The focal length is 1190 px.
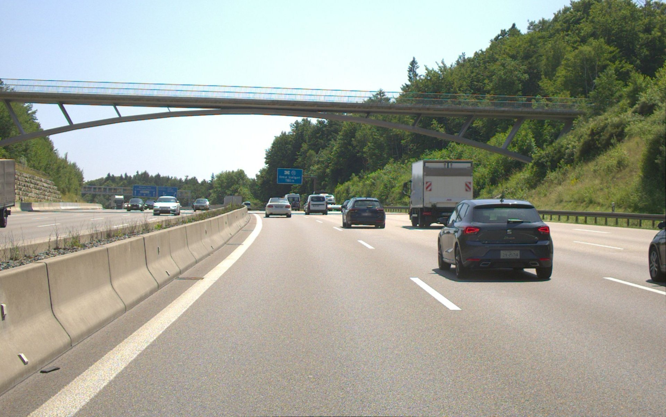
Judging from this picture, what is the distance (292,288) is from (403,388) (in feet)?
31.9

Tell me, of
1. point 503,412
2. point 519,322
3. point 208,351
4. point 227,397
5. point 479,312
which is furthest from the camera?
point 479,312

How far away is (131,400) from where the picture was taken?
28.5 feet

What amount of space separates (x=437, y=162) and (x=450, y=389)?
149 feet

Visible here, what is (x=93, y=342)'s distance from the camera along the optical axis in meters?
12.0

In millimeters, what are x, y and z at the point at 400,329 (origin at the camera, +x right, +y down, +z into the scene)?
(778, 1393, 13272)

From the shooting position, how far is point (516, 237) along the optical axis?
64.4 feet

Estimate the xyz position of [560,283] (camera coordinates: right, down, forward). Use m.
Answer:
(3.92, 1.35, 20.33)

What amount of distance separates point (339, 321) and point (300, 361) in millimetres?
3452

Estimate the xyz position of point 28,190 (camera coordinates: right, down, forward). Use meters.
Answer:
(-14.15, -0.64, 55.67)

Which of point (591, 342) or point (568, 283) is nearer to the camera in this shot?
point (591, 342)

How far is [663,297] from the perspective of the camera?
1757 cm

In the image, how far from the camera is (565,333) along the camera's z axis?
1301 centimetres

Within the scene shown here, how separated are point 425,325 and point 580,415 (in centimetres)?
574

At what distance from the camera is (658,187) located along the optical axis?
69.6 meters

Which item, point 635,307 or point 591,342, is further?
point 635,307

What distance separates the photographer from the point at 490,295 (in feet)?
59.0

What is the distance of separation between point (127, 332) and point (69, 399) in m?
4.23

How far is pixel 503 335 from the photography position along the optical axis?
12.8 metres

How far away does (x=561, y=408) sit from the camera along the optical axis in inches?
334

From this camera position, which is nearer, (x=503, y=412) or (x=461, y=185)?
(x=503, y=412)

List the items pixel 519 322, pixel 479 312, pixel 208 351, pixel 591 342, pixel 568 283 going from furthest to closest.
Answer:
pixel 568 283 > pixel 479 312 > pixel 519 322 > pixel 591 342 > pixel 208 351

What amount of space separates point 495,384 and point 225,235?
24322 mm
